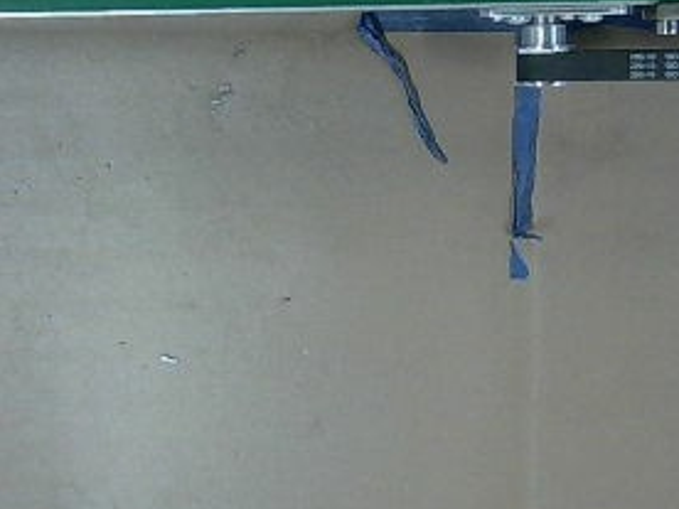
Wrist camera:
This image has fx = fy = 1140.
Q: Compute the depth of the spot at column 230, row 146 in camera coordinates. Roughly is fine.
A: 45 centimeters.
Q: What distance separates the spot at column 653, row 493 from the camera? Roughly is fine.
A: 46 centimeters.
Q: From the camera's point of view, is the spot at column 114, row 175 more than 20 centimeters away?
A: Yes.
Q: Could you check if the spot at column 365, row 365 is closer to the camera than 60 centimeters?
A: Yes.
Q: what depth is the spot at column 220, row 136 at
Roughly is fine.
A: 45 centimeters.
